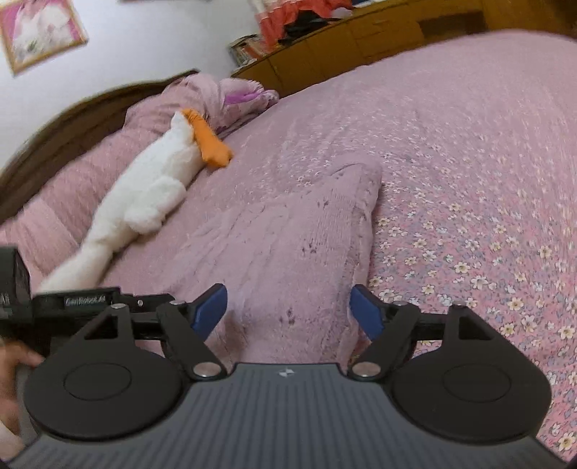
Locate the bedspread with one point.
(468, 180)

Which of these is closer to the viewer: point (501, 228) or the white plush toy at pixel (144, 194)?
point (501, 228)

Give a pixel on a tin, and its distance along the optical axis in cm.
not in the image

